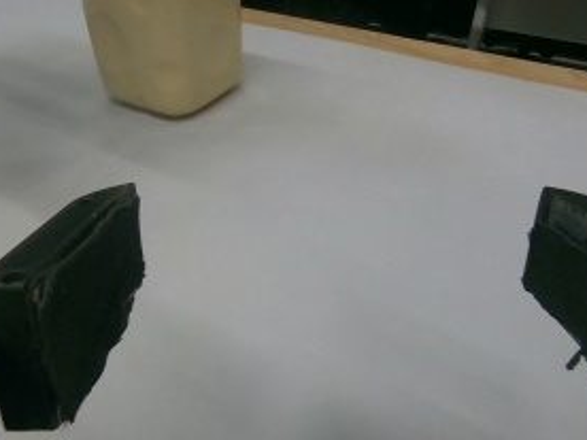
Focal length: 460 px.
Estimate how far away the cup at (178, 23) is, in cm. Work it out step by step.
Actual size ≈ 9.8 cm
Edges: (88, 23), (241, 23)
Apparent size = 241 - 88 = 153 px
Depth = focal length × actual size / apparent size = 460 × 9.8 / 153 = 29.5 cm
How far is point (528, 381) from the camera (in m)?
0.166
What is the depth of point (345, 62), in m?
0.395
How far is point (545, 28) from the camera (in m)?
1.494
